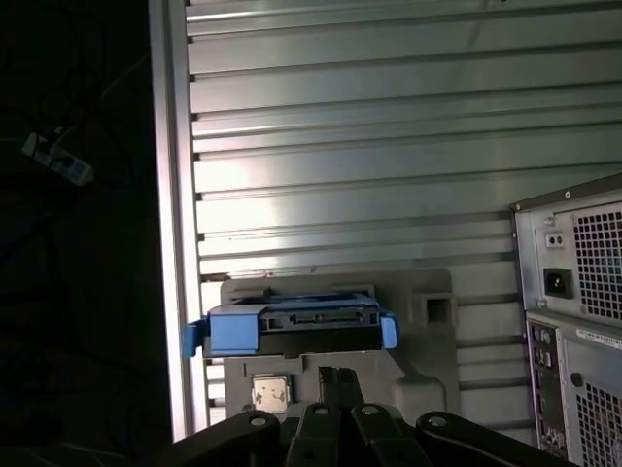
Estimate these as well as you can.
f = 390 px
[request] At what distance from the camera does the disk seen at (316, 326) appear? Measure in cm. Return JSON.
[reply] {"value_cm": 21.3}
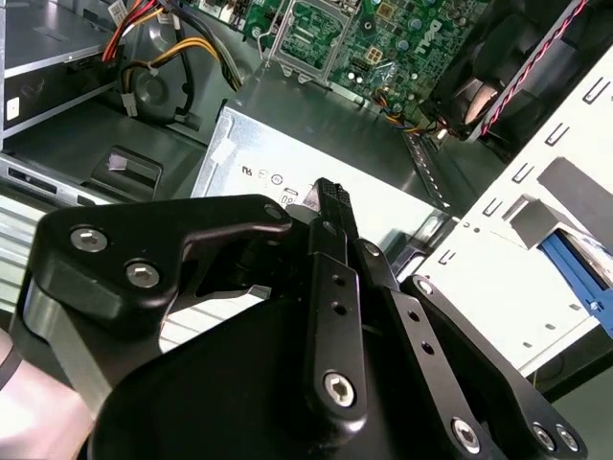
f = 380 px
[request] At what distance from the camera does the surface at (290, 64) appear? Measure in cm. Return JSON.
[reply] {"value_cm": 29.0}
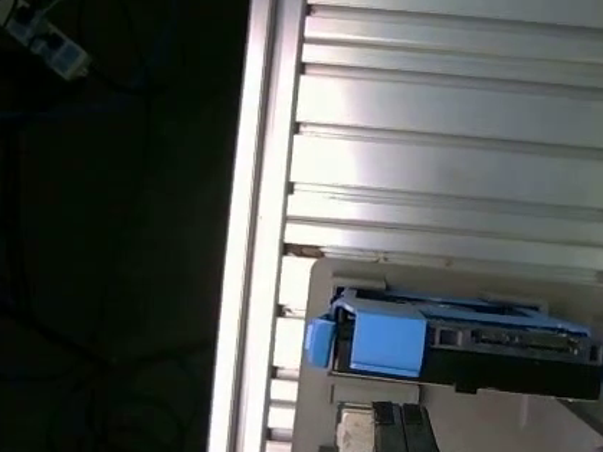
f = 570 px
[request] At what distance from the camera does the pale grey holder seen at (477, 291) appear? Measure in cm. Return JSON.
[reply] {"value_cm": 35.4}
